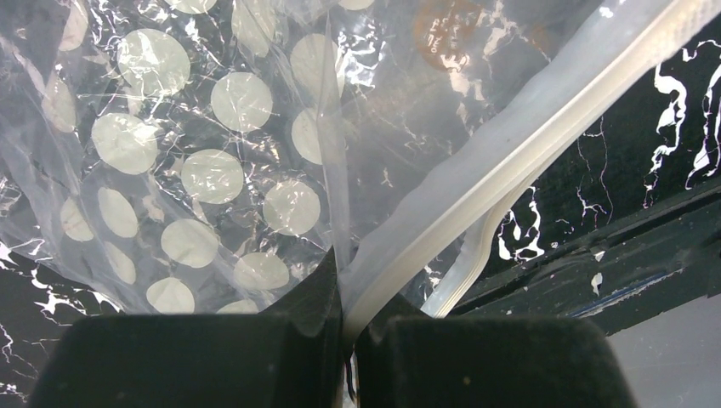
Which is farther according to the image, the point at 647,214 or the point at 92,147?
the point at 647,214

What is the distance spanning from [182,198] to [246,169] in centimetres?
4.7

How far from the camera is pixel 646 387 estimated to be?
0.450m

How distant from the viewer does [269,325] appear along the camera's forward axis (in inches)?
1.45

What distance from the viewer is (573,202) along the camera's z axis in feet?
0.987

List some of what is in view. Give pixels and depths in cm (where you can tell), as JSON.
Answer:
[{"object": "thin clear zipper strip", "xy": [510, 157]}, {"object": "bag", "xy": [212, 178], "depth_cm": 23.8}]

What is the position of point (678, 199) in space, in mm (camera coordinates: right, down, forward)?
(284, -7, 318)

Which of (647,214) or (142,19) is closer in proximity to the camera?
(142,19)

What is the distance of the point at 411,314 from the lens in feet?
0.260

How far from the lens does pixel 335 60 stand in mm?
220

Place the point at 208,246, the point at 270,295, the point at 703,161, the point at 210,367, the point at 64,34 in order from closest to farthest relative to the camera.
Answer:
the point at 210,367 → the point at 64,34 → the point at 208,246 → the point at 270,295 → the point at 703,161

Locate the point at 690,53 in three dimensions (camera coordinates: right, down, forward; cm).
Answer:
(23.8, -10.9, 25.7)

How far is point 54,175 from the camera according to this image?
225mm

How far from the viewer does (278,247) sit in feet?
0.875

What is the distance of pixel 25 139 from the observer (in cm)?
21.6

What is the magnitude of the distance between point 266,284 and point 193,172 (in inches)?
3.88

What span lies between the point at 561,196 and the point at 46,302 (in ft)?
1.317

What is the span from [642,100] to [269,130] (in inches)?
10.65
